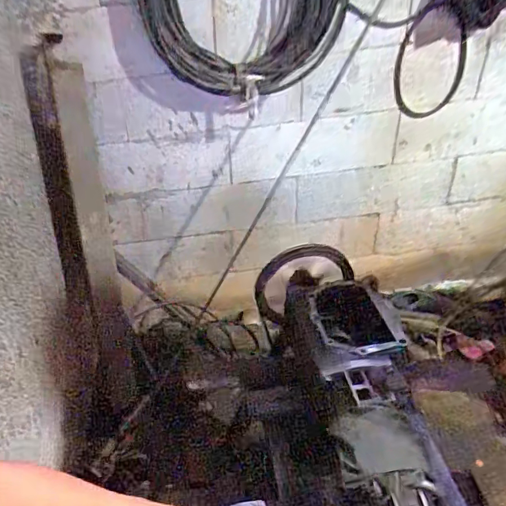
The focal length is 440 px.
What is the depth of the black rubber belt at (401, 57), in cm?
139.2
